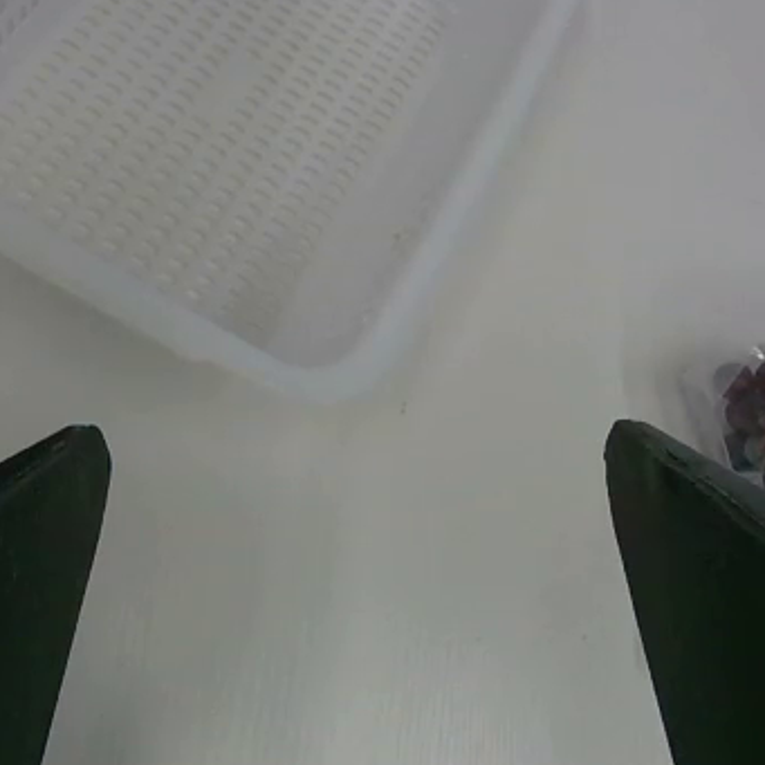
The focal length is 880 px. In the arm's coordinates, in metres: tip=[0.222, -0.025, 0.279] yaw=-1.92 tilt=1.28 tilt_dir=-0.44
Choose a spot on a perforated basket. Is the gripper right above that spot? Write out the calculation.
Perforated basket: at (209, 50)
Where the gripper would land: (182, 599)
Error right in the picture ≈ -0.009 m (as if seen from straight overhead; perspective puts the point's pixel right of the landing spot)
Error up in the picture ≈ 0.287 m
Picture right, in the arm's axes = (cos(yaw), sin(yaw)) = (cos(-1.92), sin(-1.92)) = (-0.342, -0.940)
Picture up, in the arm's axes = (-sin(yaw), cos(yaw)) = (0.940, -0.342)
Move = error right * picture right + error up * picture up = -0.009 * (-0.342, -0.940) + 0.287 * (0.940, -0.342) = (0.273, -0.090) m
Target = tip + move = (0.222, -0.025) + (0.273, -0.090) = (0.495, -0.115) m
Length of the move = sqrt(0.273^2 + (-0.090)^2) = 0.287 m
Lined up (within 0.02 m)? 0.287 >= 0.02, so no
